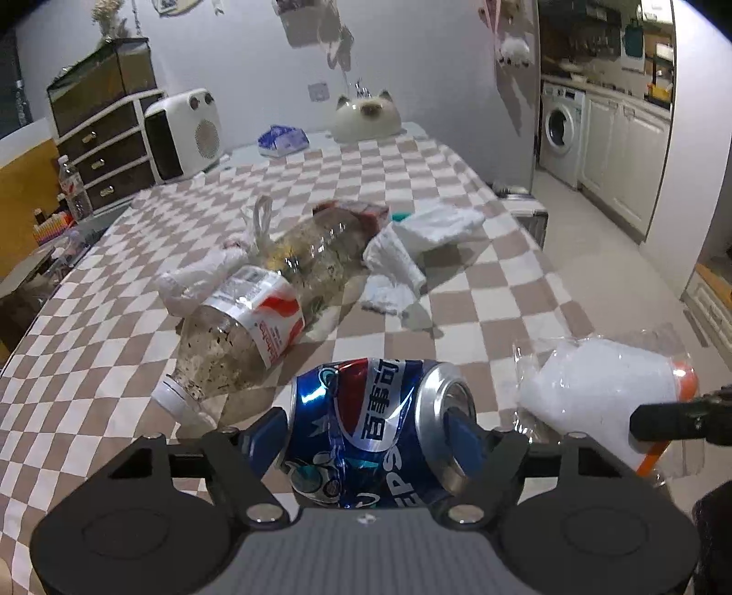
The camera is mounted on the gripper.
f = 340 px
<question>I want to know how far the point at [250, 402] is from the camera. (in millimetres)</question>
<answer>235 mm</answer>
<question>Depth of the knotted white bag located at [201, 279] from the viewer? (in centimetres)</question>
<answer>28 cm</answer>
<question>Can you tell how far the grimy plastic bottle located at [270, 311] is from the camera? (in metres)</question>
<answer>0.23 m</answer>
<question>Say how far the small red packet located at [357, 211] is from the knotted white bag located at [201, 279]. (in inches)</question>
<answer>6 in</answer>
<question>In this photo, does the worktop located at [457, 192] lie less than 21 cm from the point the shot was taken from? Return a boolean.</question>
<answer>false</answer>
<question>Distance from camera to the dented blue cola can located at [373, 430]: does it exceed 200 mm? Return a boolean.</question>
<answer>false</answer>
